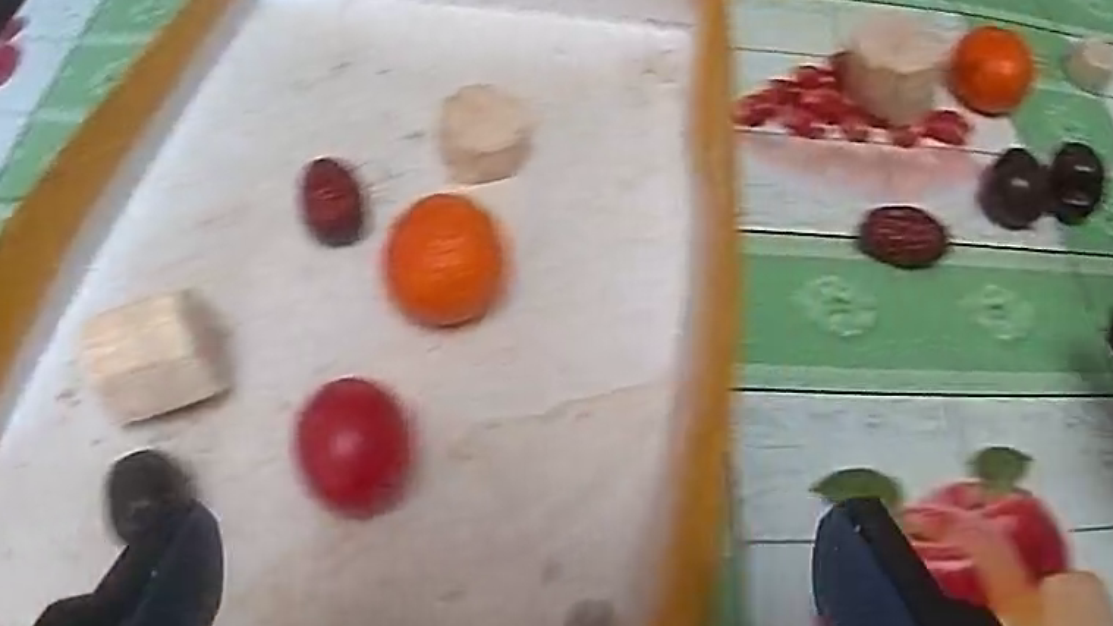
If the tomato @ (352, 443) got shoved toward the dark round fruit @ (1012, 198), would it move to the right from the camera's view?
yes
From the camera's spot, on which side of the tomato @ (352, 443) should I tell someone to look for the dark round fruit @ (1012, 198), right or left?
right
